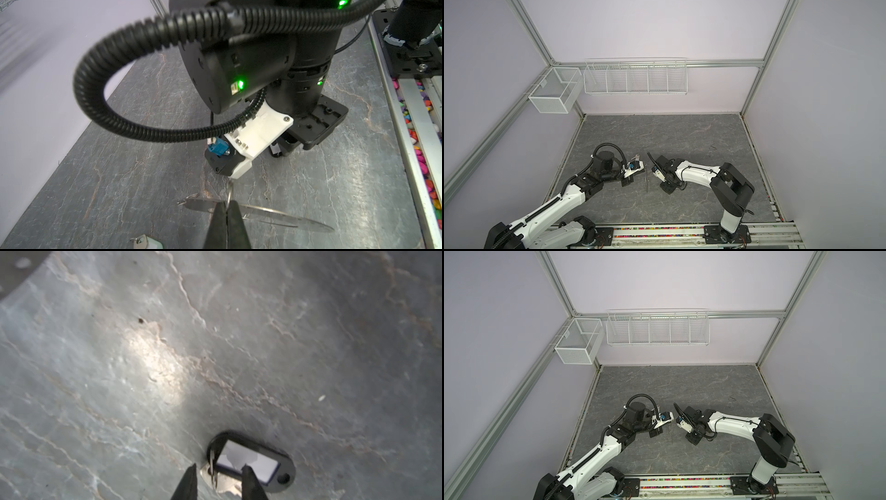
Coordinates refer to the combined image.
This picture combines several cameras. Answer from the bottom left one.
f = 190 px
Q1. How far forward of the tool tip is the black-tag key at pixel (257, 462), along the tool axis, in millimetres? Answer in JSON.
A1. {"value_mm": 6}

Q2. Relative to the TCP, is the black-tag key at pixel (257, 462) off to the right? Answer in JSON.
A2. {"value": true}

